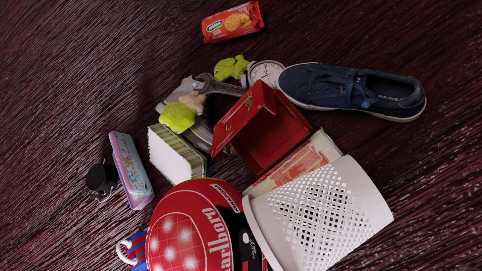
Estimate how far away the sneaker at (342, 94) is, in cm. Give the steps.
Edge pixels: (277, 79), (427, 101)
Actual span parallel to the image plane ≈ 29.1 cm
Span in the image = √((427 − 277)² + (101 − 79)²) = 152 px
Focal length ≈ 350 px
Distance from the camera = focal length × actual span ÷ span in the image = 350 × 29.1 ÷ 152 = 67.0 cm
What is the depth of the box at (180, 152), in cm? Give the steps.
Edge pixels: (148, 126), (203, 177)
Actual span parallel to the image plane ≈ 18.3 cm
Span in the image = √((203 − 148)² + (177 − 126)²) = 75 px
Distance from the camera = focal length × actual span ÷ span in the image = 350 × 18.3 ÷ 75 = 85.4 cm
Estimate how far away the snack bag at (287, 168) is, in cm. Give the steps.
Edge pixels: (243, 196), (323, 130)
Actual span parallel to the image plane ≈ 21.8 cm
Span in the image = √((323 − 243)² + (196 − 130)²) = 104 px
Distance from the camera = focal length × actual span ÷ span in the image = 350 × 21.8 ÷ 104 = 73.4 cm
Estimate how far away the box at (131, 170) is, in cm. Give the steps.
Edge pixels: (112, 131), (142, 209)
Actual span parallel to the image plane ≈ 22.5 cm
Span in the image = √((142 − 112)² + (209 − 131)²) = 84 px
Distance from the camera = focal length × actual span ÷ span in the image = 350 × 22.5 ÷ 84 = 93.8 cm
